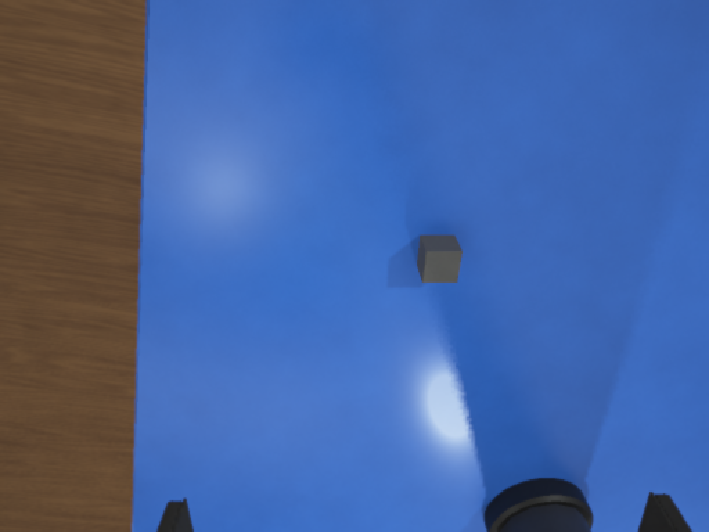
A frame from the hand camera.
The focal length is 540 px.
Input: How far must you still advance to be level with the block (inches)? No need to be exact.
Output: 8
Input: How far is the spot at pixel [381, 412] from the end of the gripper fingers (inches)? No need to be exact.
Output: 12
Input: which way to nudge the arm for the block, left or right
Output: right
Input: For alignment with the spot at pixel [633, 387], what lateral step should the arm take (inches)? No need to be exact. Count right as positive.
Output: +8
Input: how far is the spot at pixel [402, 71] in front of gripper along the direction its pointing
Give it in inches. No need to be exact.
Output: 9
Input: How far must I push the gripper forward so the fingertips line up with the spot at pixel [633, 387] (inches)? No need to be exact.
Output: 10
